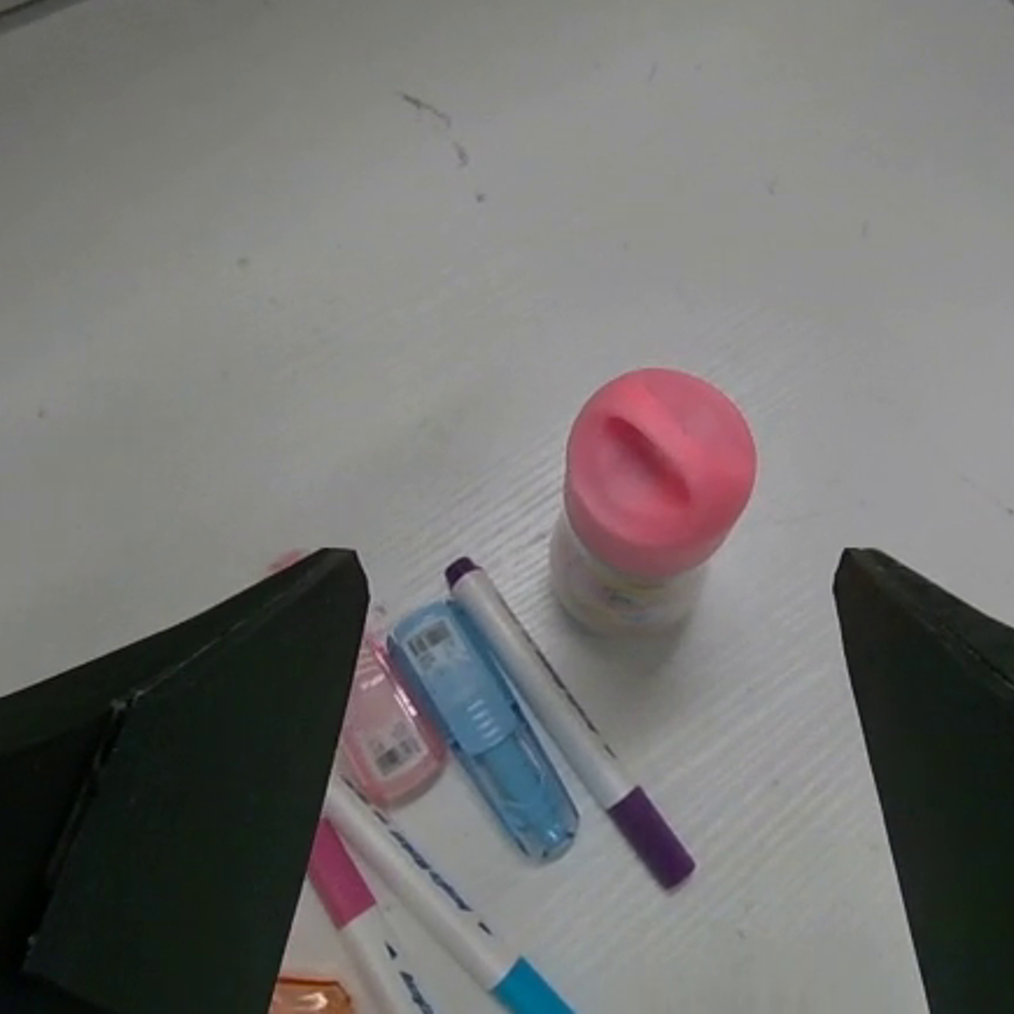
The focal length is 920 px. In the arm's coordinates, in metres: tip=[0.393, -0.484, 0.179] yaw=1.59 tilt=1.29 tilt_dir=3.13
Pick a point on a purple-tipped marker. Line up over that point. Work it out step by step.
Purple-tipped marker: at (516, 651)
Where the gripper would land: (572, 700)
Error right in the picture ≈ -0.018 m
Error up in the picture ≈ 0.014 m
Picture right, in the arm's axes = (cos(yaw), sin(yaw)) = (cos(1.59), sin(1.59)) = (-0.019, 1.000)
Picture up, in the arm's axes = (-sin(yaw), cos(yaw)) = (-1.000, -0.019)
Move = error right × picture right + error up × picture up = -0.018 × (-0.019, 1.000) + 0.014 × (-1.000, -0.019) = (-0.014, -0.018) m
New position = tip + move = (0.393, -0.484) + (-0.014, -0.018) = (0.379, -0.502) m
Distance to move = √((-0.014)² + (-0.018)²) = 0.023 m
Already lined up (within 0.02 m)? 0.023 ≥ 0.02, so no
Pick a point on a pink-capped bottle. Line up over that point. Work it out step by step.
Pink-capped bottle: at (660, 453)
Where the gripper would land: (572, 700)
Error right in the picture ≈ 0.015 m
Error up in the picture ≈ 0.033 m
Picture right, in the arm's axes = (cos(yaw), sin(yaw)) = (cos(1.59), sin(1.59)) = (-0.019, 1.000)
Picture up, in the arm's axes = (-sin(yaw), cos(yaw)) = (-1.000, -0.019)
Move = error right × picture right + error up × picture up = 0.015 × (-0.019, 1.000) + 0.033 × (-1.000, -0.019) = (-0.033, 0.014) m
New position = tip + move = (0.393, -0.484) + (-0.033, 0.014) = (0.360, -0.470) m
Distance to move = √((-0.033)² + 0.014²) = 0.036 m
Already lined up (within 0.02 m)? 0.036 ≥ 0.02, so no
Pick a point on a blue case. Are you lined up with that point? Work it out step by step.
Blue case: at (453, 677)
Where the gripper would land: (572, 700)
Error right in the picture ≈ -0.037 m
Error up in the picture ≈ 0.006 m
Picture right, in the arm's axes = (cos(yaw), sin(yaw)) = (cos(1.59), sin(1.59)) = (-0.019, 1.000)
Picture up, in the arm's axes = (-sin(yaw), cos(yaw)) = (-1.000, -0.019)
Move = error right × picture right + error up × picture up = -0.037 × (-0.019, 1.000) + 0.006 × (-1.000, -0.019) = (-0.005, -0.037) m
New position = tip + move = (0.393, -0.484) + (-0.005, -0.037) = (0.388, -0.521) m
Distance to move = √((-0.005)² + (-0.037)²) = 0.037 m
Lined up (within 0.02 m)? 0.037 ≥ 0.02, so no
